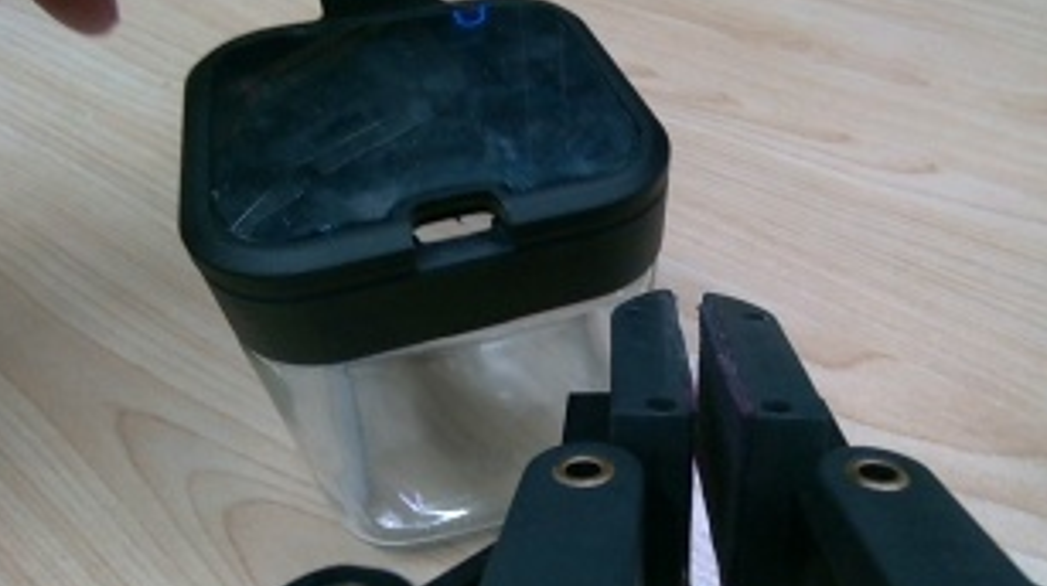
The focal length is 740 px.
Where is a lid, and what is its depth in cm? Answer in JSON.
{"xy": [407, 117], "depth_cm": 11.9}
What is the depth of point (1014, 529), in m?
0.167
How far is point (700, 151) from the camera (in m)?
0.267
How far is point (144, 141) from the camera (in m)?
0.270
